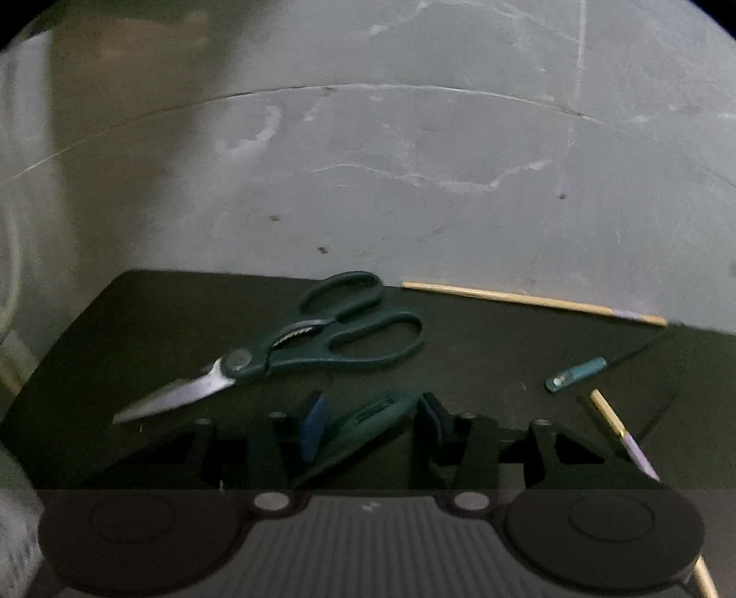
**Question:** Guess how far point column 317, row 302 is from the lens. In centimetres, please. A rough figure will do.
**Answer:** 23 cm

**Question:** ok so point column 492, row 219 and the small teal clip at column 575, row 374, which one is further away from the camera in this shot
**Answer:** point column 492, row 219

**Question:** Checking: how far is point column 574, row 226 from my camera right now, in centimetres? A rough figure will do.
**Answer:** 19 cm

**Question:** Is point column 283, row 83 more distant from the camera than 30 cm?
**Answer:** nope

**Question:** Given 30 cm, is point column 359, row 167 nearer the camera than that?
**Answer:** yep

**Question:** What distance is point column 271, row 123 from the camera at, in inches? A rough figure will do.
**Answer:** 7 in

